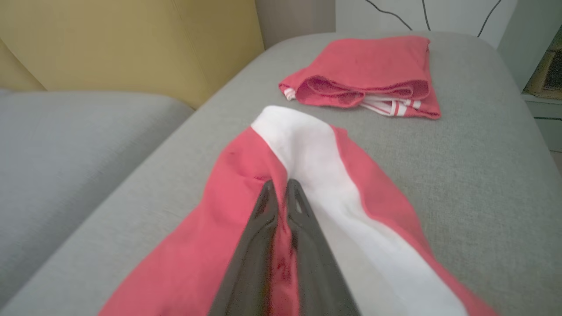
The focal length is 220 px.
Input: For this image, is pixel x=81, y=38 less than 10 inches away from the camera?
(1) No
(2) Yes
Output: 1
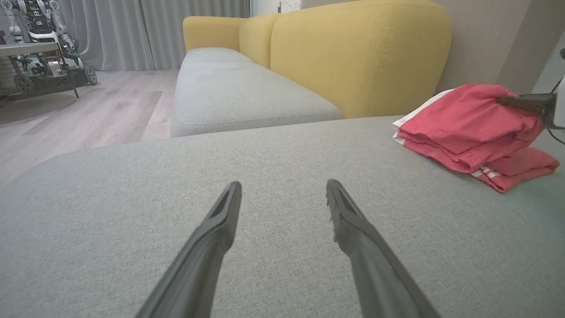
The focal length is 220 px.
Input: For this image, is the garment at x=468, y=128 less than 9 inches away from the camera?
(1) Yes
(2) No
Output: 2
